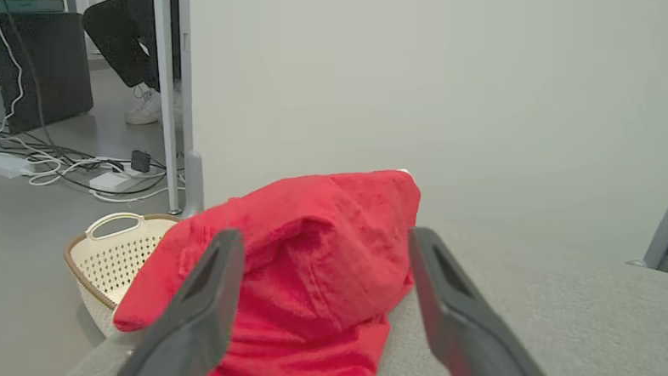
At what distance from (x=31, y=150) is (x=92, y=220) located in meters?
0.655

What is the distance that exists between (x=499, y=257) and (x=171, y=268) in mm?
324

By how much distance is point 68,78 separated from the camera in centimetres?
193.7

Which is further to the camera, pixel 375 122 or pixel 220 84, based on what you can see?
pixel 220 84

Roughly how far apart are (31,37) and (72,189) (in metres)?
0.803

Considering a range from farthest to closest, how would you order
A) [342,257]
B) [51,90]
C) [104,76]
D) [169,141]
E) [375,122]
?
[104,76], [51,90], [169,141], [375,122], [342,257]

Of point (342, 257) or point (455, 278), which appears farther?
point (342, 257)

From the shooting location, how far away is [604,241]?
756 millimetres

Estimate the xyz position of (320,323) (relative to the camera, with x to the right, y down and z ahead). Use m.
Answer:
(-0.008, 0.082, 0.248)

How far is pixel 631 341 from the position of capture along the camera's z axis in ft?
1.046

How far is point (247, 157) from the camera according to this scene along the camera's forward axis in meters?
0.974

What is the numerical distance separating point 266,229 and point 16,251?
1052 millimetres

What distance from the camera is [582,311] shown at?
1.152ft

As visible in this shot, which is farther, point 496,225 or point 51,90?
point 51,90

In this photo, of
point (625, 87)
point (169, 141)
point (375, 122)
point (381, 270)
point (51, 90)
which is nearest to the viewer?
point (381, 270)

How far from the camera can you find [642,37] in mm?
641

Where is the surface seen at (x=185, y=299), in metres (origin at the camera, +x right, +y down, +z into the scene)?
(-0.029, 0.022, 0.081)

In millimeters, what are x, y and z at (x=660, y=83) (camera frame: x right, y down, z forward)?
(514, -164, 651)

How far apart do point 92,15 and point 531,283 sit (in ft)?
6.604

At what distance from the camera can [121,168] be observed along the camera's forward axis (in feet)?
4.761

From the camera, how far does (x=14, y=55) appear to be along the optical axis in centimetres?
160.8

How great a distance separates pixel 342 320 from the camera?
0.251 m

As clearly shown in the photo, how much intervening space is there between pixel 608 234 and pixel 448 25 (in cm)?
47.4
